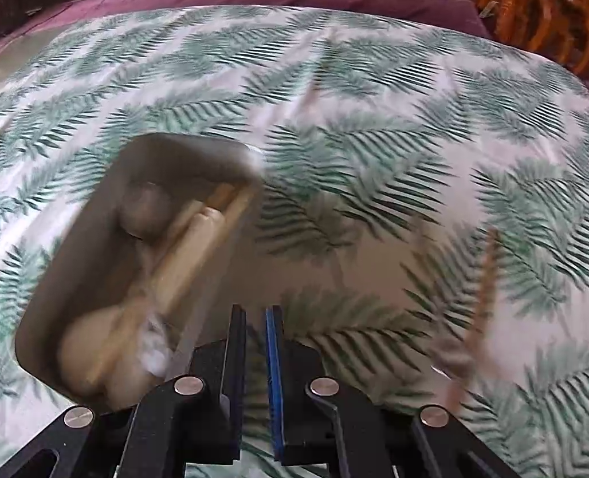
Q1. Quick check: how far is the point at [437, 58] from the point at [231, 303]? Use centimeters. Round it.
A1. ~45 centimeters

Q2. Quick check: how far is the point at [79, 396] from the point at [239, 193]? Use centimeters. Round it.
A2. ~20 centimeters

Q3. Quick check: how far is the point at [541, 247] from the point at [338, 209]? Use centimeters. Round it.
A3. ~20 centimeters

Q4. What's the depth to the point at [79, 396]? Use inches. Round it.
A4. ~7 inches

